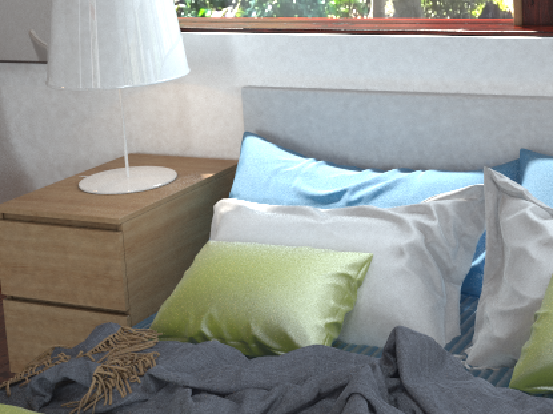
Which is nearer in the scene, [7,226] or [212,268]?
[212,268]

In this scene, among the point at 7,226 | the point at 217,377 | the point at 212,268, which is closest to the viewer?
the point at 217,377

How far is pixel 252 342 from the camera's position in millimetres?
2671

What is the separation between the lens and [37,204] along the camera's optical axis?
331cm

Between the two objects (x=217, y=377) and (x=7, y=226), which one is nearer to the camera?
(x=217, y=377)

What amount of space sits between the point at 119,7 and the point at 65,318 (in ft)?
2.80

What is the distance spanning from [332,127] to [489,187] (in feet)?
2.47

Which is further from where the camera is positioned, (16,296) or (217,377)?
(16,296)

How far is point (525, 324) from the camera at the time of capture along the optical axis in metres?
2.50

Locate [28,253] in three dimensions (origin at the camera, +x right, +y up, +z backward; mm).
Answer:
(-667, -117, -3298)

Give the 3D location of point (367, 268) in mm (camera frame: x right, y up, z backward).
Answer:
(213, -140, -2750)

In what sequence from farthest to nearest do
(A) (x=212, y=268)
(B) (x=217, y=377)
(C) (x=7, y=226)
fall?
(C) (x=7, y=226), (A) (x=212, y=268), (B) (x=217, y=377)

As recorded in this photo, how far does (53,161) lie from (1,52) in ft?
1.33

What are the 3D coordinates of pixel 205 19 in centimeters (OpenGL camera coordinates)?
(-23, 60, -373)

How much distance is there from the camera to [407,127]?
327 cm

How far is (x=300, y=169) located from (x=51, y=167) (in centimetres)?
115

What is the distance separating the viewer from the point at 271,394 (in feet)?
7.22

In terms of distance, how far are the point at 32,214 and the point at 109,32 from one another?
53 cm

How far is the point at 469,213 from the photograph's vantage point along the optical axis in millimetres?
2834

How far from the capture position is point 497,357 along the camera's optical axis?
2526 mm

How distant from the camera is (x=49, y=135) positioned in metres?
4.01

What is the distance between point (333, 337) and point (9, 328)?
1157mm

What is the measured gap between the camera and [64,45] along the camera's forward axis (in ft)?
10.6
